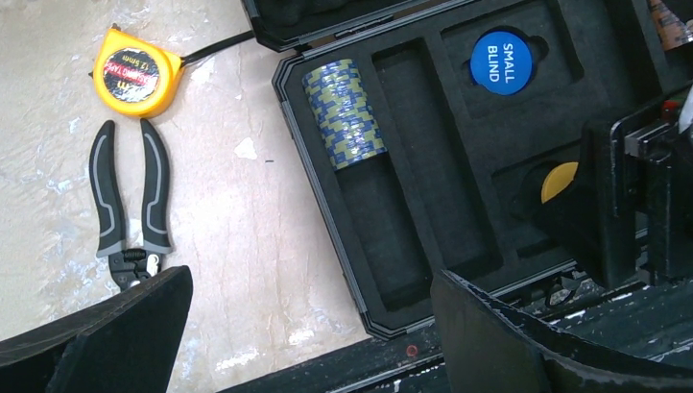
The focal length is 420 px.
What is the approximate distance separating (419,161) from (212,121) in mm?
166

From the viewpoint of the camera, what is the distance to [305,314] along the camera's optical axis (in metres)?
0.339

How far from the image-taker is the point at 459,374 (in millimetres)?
115

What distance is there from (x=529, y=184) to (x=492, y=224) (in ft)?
0.143

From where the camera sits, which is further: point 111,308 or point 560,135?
point 560,135

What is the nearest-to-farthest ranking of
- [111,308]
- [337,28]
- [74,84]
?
1. [111,308]
2. [337,28]
3. [74,84]

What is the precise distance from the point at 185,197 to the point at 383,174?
15.7 centimetres

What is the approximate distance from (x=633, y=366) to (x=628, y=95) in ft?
1.111

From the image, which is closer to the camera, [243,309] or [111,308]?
[111,308]

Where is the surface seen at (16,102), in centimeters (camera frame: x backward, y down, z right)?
(-30.9, -7.3, -25.5)

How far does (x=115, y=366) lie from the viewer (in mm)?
92

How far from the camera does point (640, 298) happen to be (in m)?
0.371

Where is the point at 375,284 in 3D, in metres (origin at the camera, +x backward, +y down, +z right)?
(-0.292, 0.063, 0.020)

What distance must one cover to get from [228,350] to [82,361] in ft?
0.895

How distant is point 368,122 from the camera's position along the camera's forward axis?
0.910ft

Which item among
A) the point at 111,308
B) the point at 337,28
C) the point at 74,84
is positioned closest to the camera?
the point at 111,308

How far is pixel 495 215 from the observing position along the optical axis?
300 millimetres

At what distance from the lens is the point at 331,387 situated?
13.50 inches

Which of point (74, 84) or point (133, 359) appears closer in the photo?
point (133, 359)

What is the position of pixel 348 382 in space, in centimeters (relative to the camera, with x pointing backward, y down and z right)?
(-34.5, 15.7, 0.2)

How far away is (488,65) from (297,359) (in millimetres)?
277

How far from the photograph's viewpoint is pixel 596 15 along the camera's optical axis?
0.331 m

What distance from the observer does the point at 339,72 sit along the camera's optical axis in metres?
0.276
